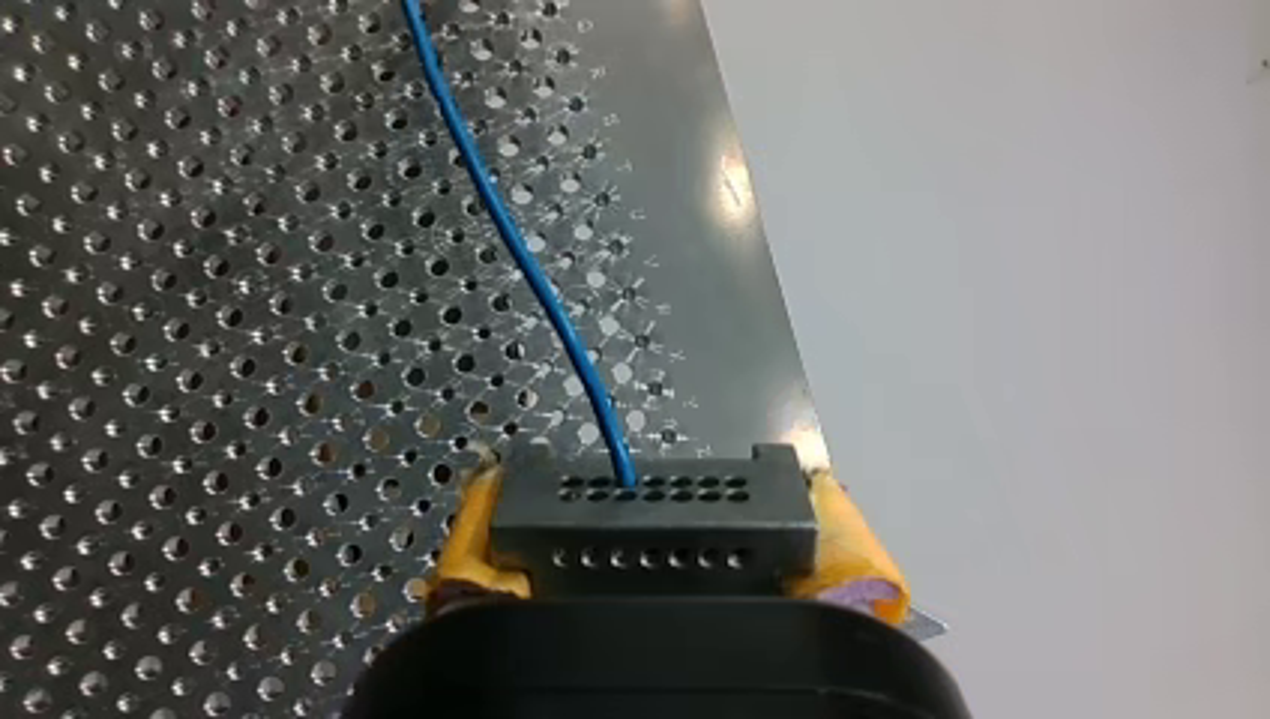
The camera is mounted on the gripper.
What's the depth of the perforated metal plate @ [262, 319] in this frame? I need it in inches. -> 13.6
